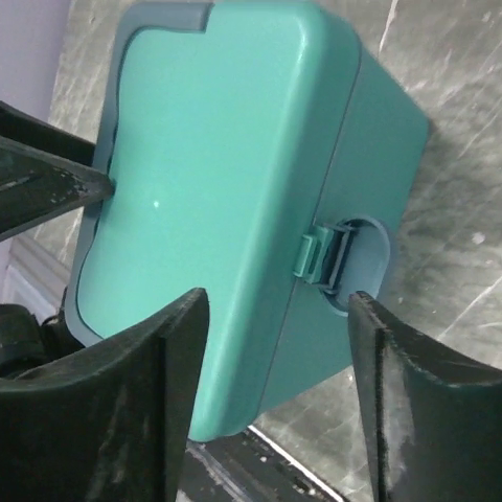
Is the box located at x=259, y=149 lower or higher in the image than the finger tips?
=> In the image, the box located at x=259, y=149 appears higher than the finger tips.
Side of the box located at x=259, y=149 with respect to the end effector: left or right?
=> Confirmed: left.
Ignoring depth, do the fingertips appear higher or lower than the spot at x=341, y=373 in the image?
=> The fingertips are higher in the image.
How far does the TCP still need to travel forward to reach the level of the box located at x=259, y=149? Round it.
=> Approx. 6 cm.
